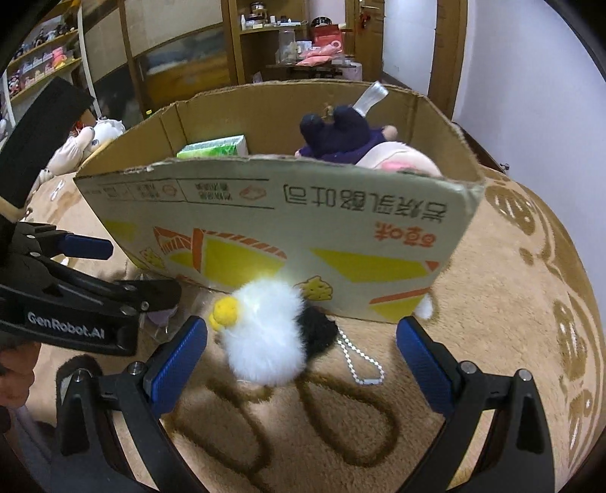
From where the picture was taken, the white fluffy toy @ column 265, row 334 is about 10.5 cm away.
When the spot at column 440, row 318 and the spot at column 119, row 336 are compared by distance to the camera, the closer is the spot at column 119, row 336.
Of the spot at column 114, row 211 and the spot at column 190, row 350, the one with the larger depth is the spot at column 114, row 211.
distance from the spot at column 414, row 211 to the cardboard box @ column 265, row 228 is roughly 5.8 cm
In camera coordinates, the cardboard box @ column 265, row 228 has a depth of 9.5 cm.
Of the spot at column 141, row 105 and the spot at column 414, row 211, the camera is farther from the spot at column 141, row 105.
